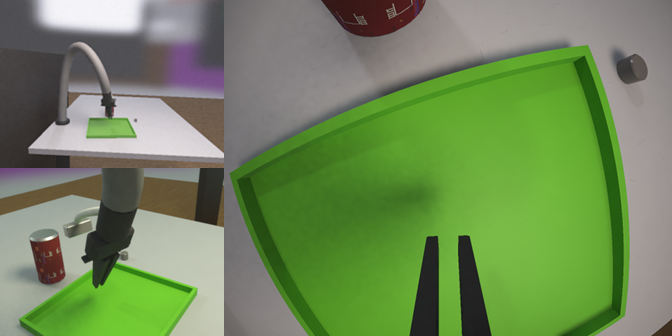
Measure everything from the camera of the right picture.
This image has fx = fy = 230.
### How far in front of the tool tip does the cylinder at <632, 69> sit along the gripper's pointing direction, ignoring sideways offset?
7.5 cm.

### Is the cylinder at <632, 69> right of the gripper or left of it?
Right.

